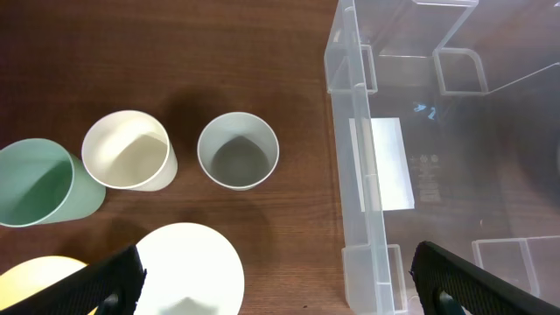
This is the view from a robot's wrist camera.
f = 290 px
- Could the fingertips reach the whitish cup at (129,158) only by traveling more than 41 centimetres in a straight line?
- No.
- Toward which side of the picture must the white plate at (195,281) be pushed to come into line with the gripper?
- Right.
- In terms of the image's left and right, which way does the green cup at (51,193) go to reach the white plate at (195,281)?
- Right.
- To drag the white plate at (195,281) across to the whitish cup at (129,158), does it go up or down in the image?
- Up.
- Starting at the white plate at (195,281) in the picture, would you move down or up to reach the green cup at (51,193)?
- Up.
